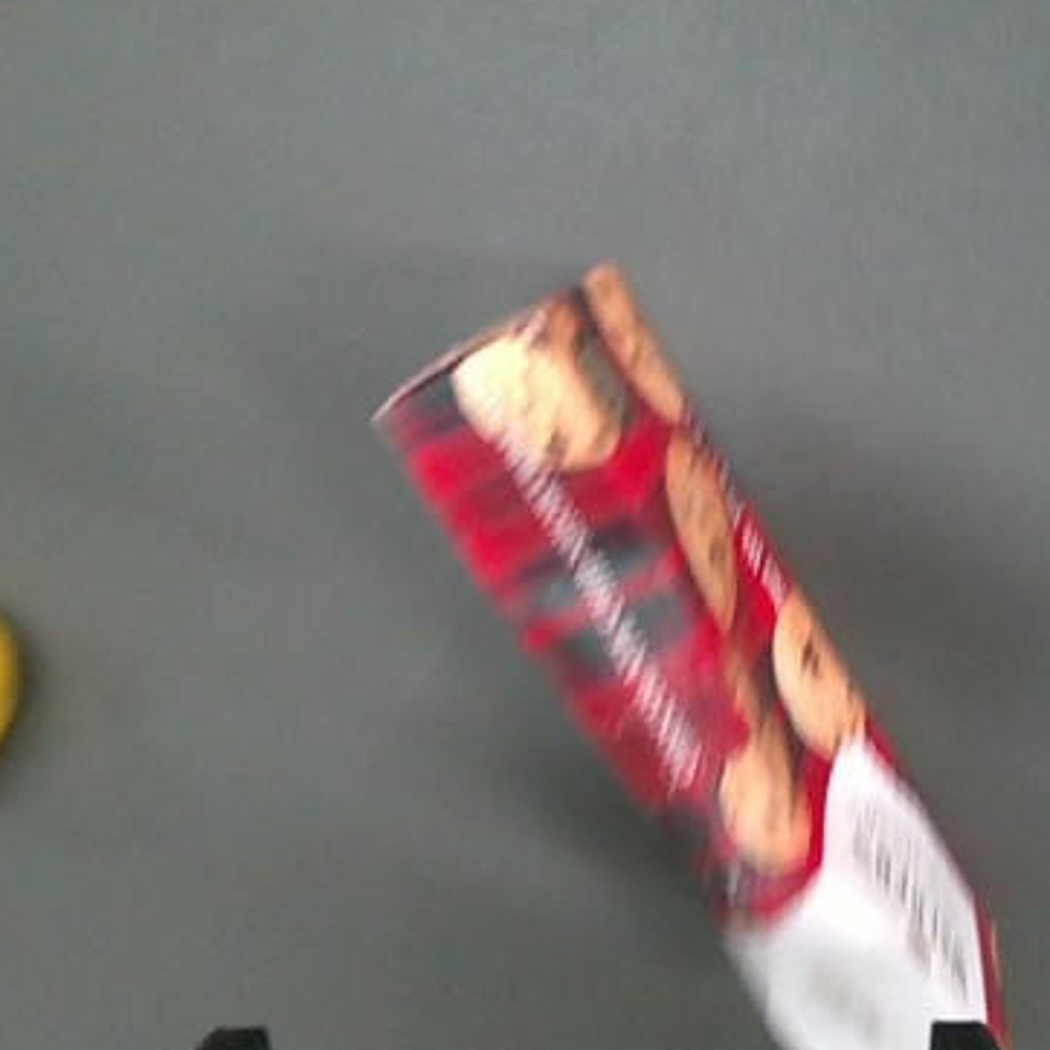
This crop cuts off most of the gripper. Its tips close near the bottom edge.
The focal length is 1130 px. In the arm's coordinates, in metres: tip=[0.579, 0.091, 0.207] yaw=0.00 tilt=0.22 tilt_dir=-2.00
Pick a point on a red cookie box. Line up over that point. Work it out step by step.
Red cookie box: at (697, 741)
Spot straight below the gripper: (655, 756)
Offset right in the image ≈ 0.009 m
Offset up in the image ≈ 0.003 m
Image right, in the arm's axes = (cos(yaw), sin(yaw)) = (cos(0.00), sin(0.00)) = (1.000, 0.000)
Image up, in the arm's axes = (-sin(yaw), cos(yaw)) = (0.000, 1.000)
Move = offset right × image right + offset up × image up = 0.009 × (1.000, 0.000) + 0.003 × (0.000, 1.000) = (0.009, 0.003) m
Goal = tip + move = (0.579, 0.091) + (0.009, 0.003) = (0.588, 0.094) m
Distance to move = √(0.009² + 0.003²) = 0.009 m
Lined up to begin with (within 0.02 m)? 0.009 < 0.02, so yes
